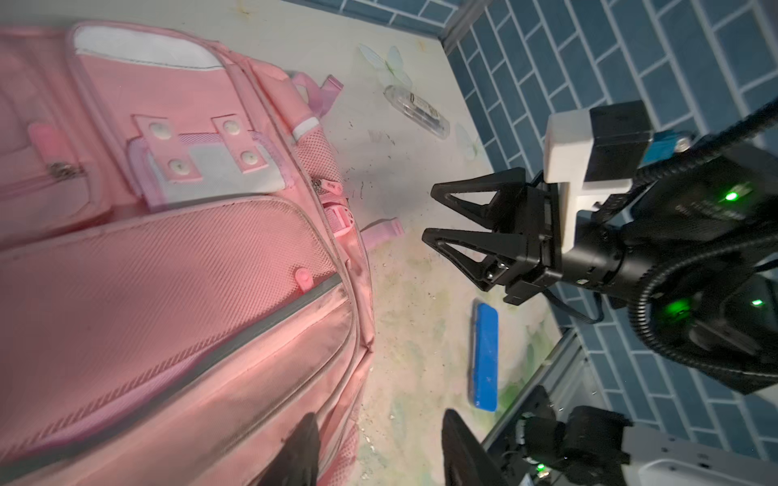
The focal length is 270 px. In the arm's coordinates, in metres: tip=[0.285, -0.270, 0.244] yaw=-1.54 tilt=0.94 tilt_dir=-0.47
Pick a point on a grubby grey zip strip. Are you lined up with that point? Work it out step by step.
Grubby grey zip strip: pixel (66, 451)
Going straight down, the gripper lands at: (278, 394)
Offset right in the picture: about -0.098 m
Offset up in the picture: about -0.017 m
Picture right, in the arm's axes = (cos(yaw), sin(yaw)) = (cos(-1.54), sin(-1.54)) = (0.031, -1.000)
Picture up, in the arm's axes = (-sin(yaw), cos(yaw)) = (1.000, 0.031)
Move = offset right * picture right + offset up * picture up = -0.098 * (0.031, -1.000) + (-0.017) * (1.000, 0.031) = (-0.020, 0.097) m
New position = tip + move = (0.285, -0.270) + (-0.020, 0.097) = (0.265, -0.173) m
Length of the move = sqrt((-0.020)^2 + 0.097^2) = 0.099 m
Lined up (within 0.02 m)? 0.099 >= 0.02, so no
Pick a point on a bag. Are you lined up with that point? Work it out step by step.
Bag: pixel (187, 304)
Going straight down, the gripper lands at: (278, 394)
Offset right in the picture: about -0.061 m
Offset up in the picture: about 0.053 m
Picture right, in the arm's axes = (cos(yaw), sin(yaw)) = (cos(-1.54), sin(-1.54)) = (0.031, -1.000)
Picture up, in the arm's axes = (-sin(yaw), cos(yaw)) = (1.000, 0.031)
Move = offset right * picture right + offset up * picture up = -0.061 * (0.031, -1.000) + 0.053 * (1.000, 0.031) = (0.051, 0.063) m
New position = tip + move = (0.285, -0.270) + (0.051, 0.063) = (0.336, -0.207) m
Length of the move = sqrt(0.051^2 + 0.063^2) = 0.081 m
Lined up (within 0.02 m)? 0.081 >= 0.02, so no
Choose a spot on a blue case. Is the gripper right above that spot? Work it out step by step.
Blue case: pixel (487, 329)
Going straight down, the gripper lands at: (278, 394)
Offset right in the picture: about 0.361 m
Offset up in the picture: about 0.066 m
Picture right, in the arm's axes = (cos(yaw), sin(yaw)) = (cos(-1.54), sin(-1.54)) = (0.031, -1.000)
Picture up, in the arm's axes = (-sin(yaw), cos(yaw)) = (1.000, 0.031)
Move = offset right * picture right + offset up * picture up = 0.361 * (0.031, -1.000) + 0.066 * (1.000, 0.031) = (0.077, -0.359) m
New position = tip + move = (0.285, -0.270) + (0.077, -0.359) = (0.362, -0.629) m
Length of the move = sqrt(0.077^2 + (-0.359)^2) = 0.367 m
Lined up (within 0.02 m)? 0.367 >= 0.02, so no
